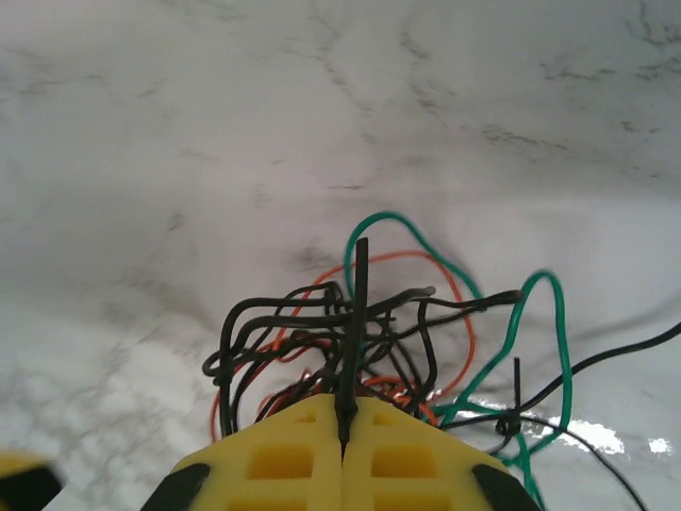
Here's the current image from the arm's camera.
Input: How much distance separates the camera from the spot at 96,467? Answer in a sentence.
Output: That's 30cm.
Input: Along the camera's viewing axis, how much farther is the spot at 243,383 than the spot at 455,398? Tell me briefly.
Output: Just about 5cm.
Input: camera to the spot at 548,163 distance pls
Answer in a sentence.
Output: The spot at 548,163 sits about 16cm away.
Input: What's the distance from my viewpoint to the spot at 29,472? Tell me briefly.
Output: Around 16cm.
